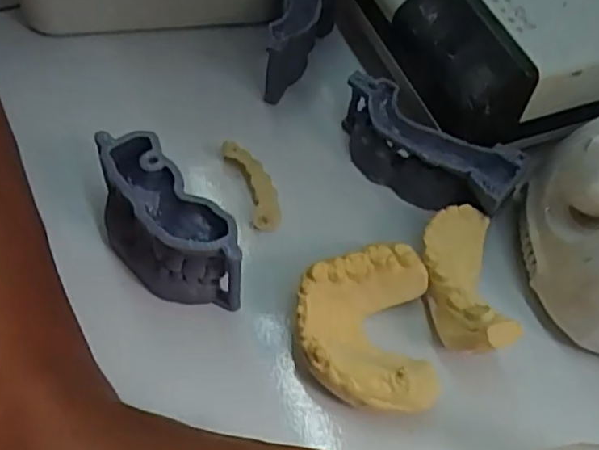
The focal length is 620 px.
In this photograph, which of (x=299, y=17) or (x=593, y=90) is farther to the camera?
(x=299, y=17)

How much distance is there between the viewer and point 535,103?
258mm

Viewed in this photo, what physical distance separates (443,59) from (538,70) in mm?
43

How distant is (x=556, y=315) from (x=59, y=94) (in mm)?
290

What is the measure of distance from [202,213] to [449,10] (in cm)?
13.9

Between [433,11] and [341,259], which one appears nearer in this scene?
[341,259]

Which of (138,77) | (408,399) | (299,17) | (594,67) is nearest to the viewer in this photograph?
(408,399)

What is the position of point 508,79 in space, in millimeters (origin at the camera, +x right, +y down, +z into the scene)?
(84, -59, 248)

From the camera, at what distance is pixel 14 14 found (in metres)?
0.325

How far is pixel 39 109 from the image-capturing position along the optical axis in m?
0.370

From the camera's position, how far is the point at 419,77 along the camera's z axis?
28.1 cm

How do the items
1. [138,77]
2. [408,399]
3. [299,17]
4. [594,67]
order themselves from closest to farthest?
[408,399], [594,67], [299,17], [138,77]

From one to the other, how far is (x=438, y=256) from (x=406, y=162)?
52 millimetres

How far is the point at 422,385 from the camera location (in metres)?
0.224

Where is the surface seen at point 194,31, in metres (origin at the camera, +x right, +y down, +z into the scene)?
(-0.055, -0.102, 0.331)

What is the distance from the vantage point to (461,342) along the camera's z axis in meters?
0.231

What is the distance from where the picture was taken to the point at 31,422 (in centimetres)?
16.7

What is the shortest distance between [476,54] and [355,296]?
0.113 m

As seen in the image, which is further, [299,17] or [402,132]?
[299,17]

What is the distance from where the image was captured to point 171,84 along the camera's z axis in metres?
0.331

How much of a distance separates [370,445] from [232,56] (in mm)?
207

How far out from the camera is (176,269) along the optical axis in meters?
0.240

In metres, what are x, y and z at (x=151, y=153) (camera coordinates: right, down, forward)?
(-0.058, -0.028, 0.245)
